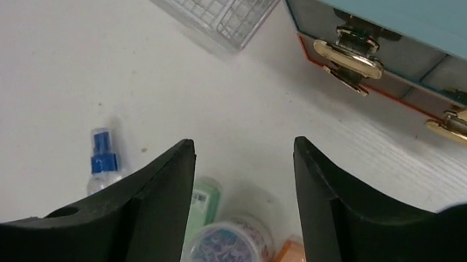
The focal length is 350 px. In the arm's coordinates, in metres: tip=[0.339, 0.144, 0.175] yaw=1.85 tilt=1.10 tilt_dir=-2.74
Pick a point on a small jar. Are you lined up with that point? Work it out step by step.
Small jar: pixel (222, 259)
Going straight down, the gripper lands at: (294, 159)
Gap right in the picture ≈ -0.049 m
Gap up in the picture ≈ -0.074 m
Picture right, in the arm's axes = (cos(yaw), sin(yaw)) = (cos(1.85), sin(1.85)) = (-0.276, 0.961)
Picture up, in the arm's axes = (-sin(yaw), cos(yaw)) = (-0.961, -0.276)
Move = gap right × picture right + gap up × picture up = -0.049 × (-0.276, 0.961) + (-0.074) × (-0.961, -0.276) = (0.085, -0.027) m
Target = tip + move = (0.339, 0.144) + (0.085, -0.027) = (0.424, 0.117) m
Length of the move = √(0.085² + (-0.027)²) = 0.089 m
Lined up (within 0.02 m)? 0.089 ≥ 0.02, so no
